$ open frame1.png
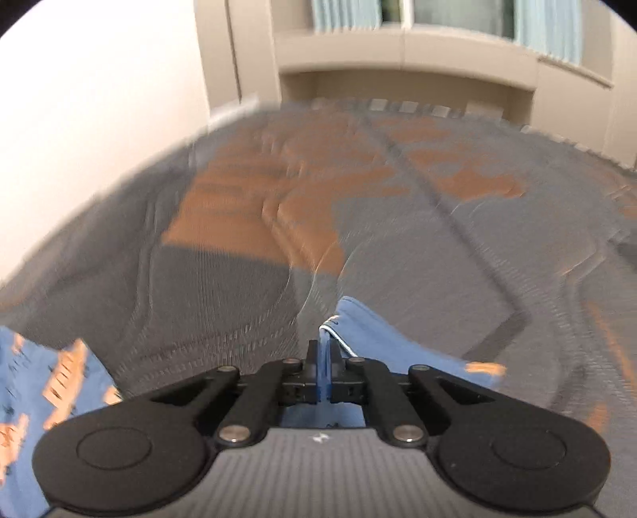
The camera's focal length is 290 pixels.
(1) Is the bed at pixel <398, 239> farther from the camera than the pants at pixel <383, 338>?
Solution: Yes
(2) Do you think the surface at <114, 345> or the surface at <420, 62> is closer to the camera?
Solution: The surface at <114, 345>
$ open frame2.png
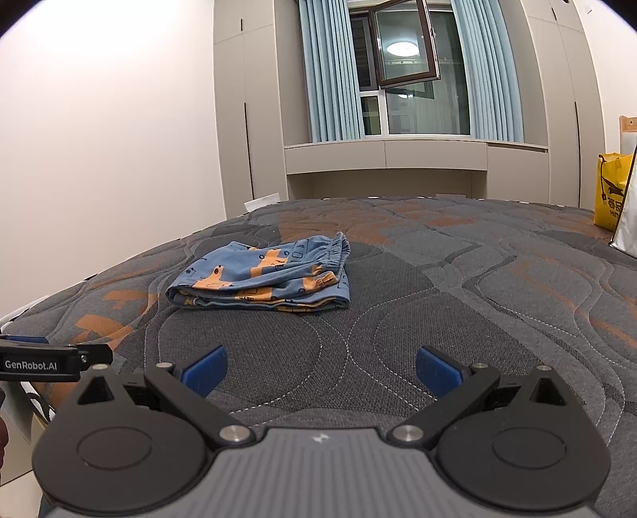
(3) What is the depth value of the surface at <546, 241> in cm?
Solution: Approximately 55.2 cm
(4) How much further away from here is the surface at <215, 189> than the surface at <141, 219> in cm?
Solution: Approximately 61.0 cm
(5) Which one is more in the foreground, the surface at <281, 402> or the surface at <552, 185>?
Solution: The surface at <281, 402>
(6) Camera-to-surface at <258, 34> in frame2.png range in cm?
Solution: Approximately 164.8 cm
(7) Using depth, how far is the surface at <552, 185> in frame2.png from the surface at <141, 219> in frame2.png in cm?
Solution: Approximately 262.2 cm
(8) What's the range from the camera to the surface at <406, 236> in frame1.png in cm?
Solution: Approximately 32.8 cm
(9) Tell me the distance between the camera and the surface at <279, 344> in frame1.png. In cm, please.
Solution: Approximately 23.3 cm
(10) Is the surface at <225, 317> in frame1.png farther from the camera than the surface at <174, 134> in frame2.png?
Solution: No
